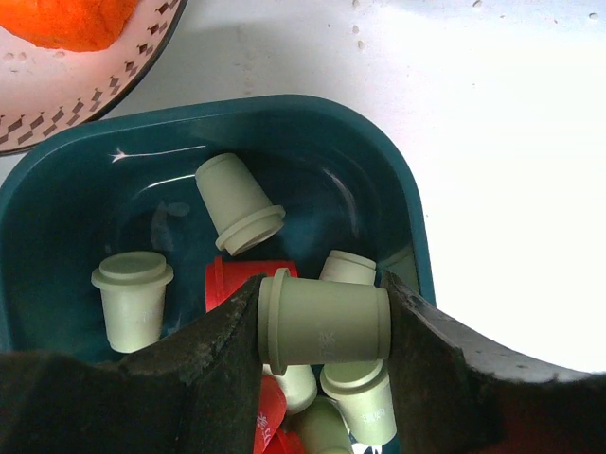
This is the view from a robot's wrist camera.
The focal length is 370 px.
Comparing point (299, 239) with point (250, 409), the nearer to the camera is point (250, 409).
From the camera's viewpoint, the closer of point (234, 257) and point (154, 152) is point (154, 152).
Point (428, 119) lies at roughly 19.9 cm from the camera.
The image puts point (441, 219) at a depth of 20.2 cm.
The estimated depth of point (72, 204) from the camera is 16.6 cm.
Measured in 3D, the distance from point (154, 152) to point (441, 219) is 15.0 cm.
